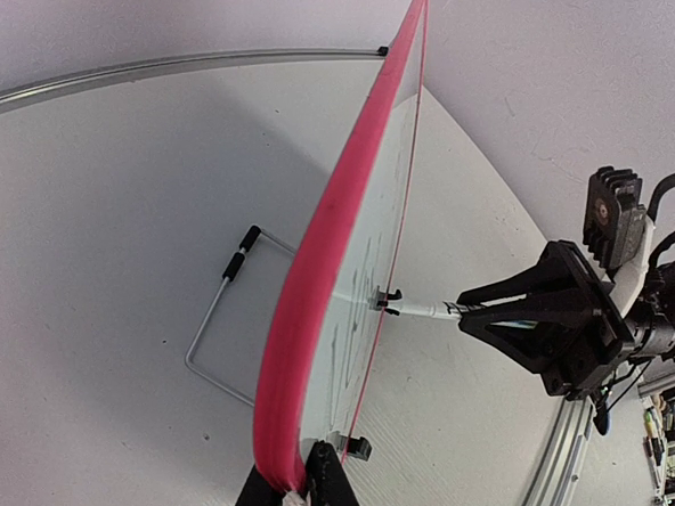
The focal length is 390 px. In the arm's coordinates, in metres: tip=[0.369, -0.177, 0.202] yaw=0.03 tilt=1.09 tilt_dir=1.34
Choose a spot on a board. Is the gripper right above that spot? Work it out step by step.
Board: at (301, 362)
Spot straight below the gripper: (177, 468)
Offset right in the picture ≈ -0.025 m (measured parallel to the ground, though from here the point appears right of the landing spot)
Offset up in the picture ≈ 0.008 m
Picture right, in the arm's axes = (cos(yaw), sin(yaw)) = (cos(0.03), sin(0.03)) = (1.000, 0.030)
Picture up, in the arm's axes = (-sin(yaw), cos(yaw)) = (-0.030, 1.000)
Move = offset right × picture right + offset up × picture up = -0.025 × (1.000, 0.030) + 0.008 × (-0.030, 1.000) = (-0.025, 0.007) m
New position = tip + move = (0.369, -0.177) + (-0.025, 0.007) = (0.344, -0.170) m
Distance to move = √((-0.025)² + 0.007²) = 0.026 m
Lined up (within 0.02 m)? 0.026 ≥ 0.02, so no
